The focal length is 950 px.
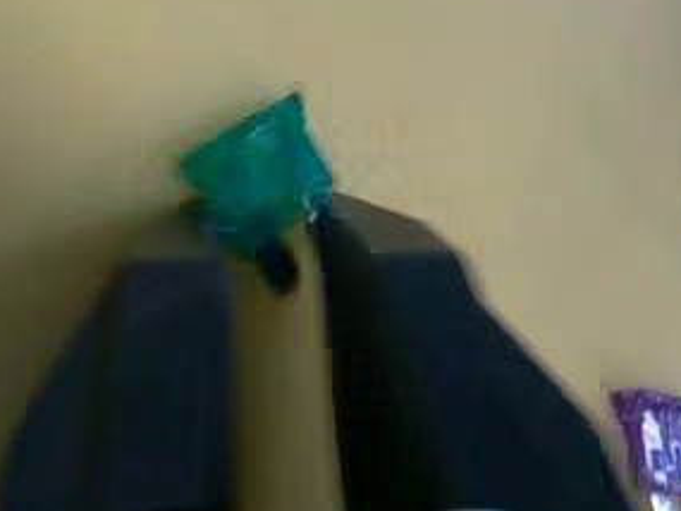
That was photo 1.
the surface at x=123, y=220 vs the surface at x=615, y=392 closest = surface at x=123, y=220
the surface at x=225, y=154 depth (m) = 0.10
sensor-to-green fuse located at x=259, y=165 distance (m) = 0.10
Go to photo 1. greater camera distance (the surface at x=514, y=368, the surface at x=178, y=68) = surface at x=178, y=68
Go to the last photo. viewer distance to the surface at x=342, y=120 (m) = 0.12
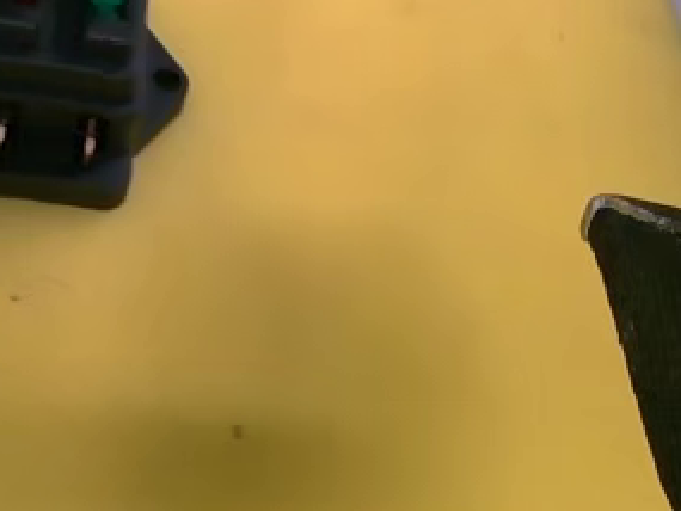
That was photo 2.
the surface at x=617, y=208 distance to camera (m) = 0.11
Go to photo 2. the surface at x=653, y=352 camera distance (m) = 0.10
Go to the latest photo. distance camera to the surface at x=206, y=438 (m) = 0.16
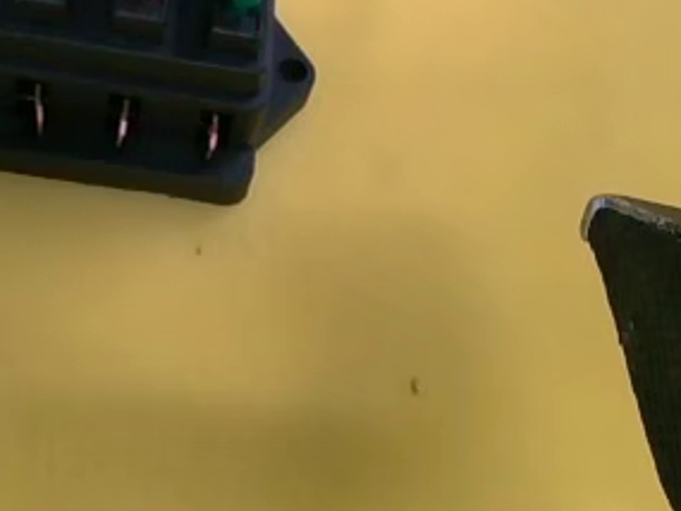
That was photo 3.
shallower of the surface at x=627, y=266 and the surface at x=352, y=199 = surface at x=627, y=266
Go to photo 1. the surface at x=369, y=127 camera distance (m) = 0.13
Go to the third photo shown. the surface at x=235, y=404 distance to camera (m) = 0.14
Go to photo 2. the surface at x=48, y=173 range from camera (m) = 0.16
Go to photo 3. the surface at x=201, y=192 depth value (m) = 0.15
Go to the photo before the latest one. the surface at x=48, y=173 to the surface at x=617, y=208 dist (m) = 0.10
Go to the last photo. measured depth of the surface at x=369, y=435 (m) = 0.14
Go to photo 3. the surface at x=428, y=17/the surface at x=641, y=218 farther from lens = surface at x=428, y=17
